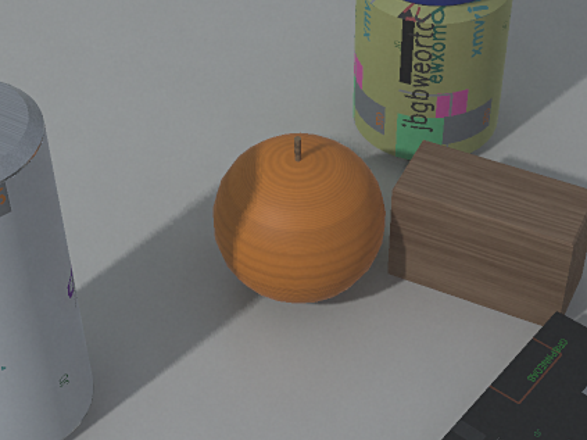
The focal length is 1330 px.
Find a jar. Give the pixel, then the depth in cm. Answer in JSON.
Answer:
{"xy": [432, 25], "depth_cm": 51.3}

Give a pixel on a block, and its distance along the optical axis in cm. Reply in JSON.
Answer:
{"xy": [489, 232], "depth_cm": 48.5}

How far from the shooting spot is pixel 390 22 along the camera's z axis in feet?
1.704

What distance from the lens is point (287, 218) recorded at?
1.556 ft

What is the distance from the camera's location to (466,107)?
21.49 inches

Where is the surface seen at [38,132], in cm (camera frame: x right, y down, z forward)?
(-7.5, -2.6, 39.0)

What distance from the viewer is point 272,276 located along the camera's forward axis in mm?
483

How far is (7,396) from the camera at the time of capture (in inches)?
17.25

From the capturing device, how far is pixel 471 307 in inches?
20.21

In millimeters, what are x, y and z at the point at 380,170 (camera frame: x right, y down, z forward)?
(37, -21, 569)

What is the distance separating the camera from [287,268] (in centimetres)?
47.9

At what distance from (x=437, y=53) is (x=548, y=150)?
8.3 cm

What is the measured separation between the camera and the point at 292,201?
47.5cm

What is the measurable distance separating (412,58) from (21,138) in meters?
0.194
